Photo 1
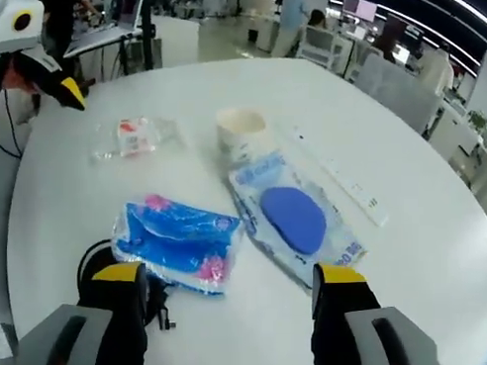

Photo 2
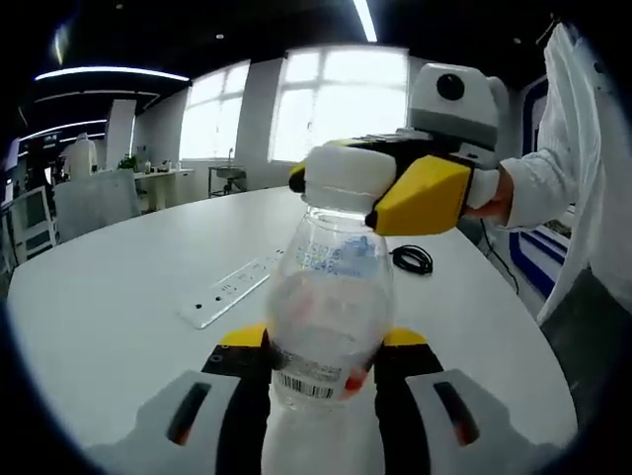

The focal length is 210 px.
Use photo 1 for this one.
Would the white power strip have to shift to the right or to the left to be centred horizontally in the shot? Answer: left
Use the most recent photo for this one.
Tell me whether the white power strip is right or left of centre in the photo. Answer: left
